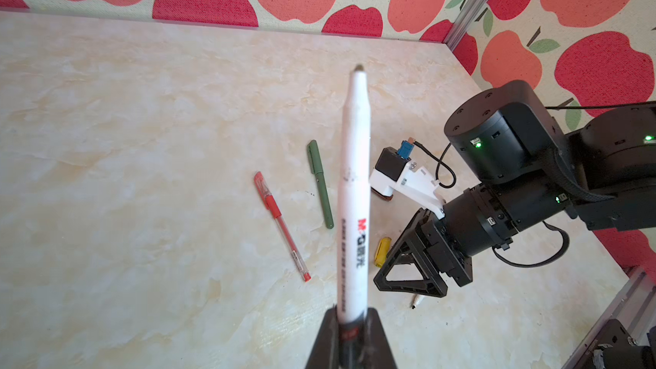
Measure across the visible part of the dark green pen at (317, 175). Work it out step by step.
Physical size ≈ 13.2 cm
Endpoints: (310, 142), (330, 228)
Apparent size = √((330 - 310)² + (228 - 142)²) = 88 px
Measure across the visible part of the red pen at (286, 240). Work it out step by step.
Physical size ≈ 15.0 cm
Endpoints: (255, 173), (306, 281)
Apparent size = √((306 - 255)² + (281 - 173)²) = 119 px
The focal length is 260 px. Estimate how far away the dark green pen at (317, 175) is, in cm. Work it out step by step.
Distance = focal length · physical size / apparent size = 260 · 13.2 / 88 = 39.0 cm
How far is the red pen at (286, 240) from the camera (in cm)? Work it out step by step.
Distance = focal length · physical size / apparent size = 260 · 15.0 / 119 = 32.8 cm
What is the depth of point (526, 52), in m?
0.686
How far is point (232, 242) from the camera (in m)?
0.305
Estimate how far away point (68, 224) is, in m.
0.260
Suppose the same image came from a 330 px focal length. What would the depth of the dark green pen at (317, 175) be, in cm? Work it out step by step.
Distance = focal length · physical size / apparent size = 330 · 13.2 / 88 = 49.5 cm
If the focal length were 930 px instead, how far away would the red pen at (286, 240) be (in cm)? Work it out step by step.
Distance = focal length · physical size / apparent size = 930 · 15.0 / 119 = 117.2 cm
